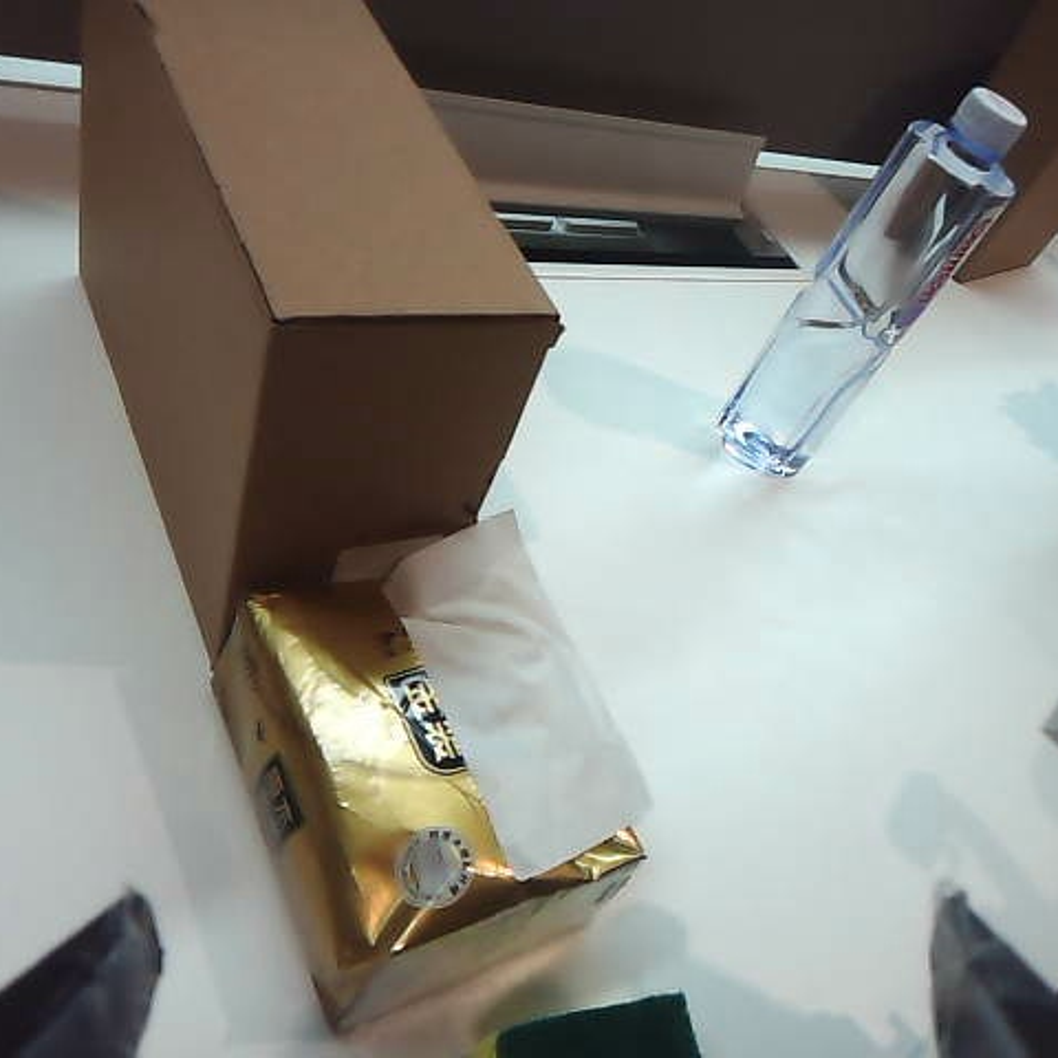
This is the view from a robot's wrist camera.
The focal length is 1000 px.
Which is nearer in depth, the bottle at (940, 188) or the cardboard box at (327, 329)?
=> The cardboard box sits closer.
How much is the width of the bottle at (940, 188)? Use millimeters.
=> I'd say 60 mm.
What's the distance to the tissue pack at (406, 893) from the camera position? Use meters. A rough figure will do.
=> Its depth is about 0.30 m.
